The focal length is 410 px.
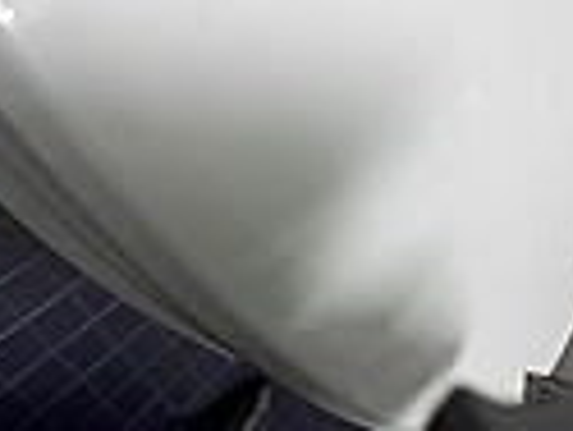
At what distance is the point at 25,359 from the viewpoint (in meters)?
0.494

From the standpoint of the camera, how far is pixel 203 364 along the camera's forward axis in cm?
64.6

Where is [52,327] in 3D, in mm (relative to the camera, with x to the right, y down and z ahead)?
(-278, 135, 509)

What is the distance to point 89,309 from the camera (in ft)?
1.747

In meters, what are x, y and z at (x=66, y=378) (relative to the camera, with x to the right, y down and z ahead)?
(-0.271, 0.202, 0.524)

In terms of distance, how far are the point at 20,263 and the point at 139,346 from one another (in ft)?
0.609

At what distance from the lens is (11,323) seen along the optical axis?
482 millimetres

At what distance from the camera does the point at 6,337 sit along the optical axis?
48.1cm

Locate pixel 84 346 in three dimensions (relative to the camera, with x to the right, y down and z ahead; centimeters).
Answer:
(-25.3, 16.5, 53.3)

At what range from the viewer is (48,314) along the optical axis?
504 mm

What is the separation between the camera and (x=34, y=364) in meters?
0.501

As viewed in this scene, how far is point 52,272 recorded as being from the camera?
1.647 ft

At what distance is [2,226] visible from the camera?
46.8 centimetres
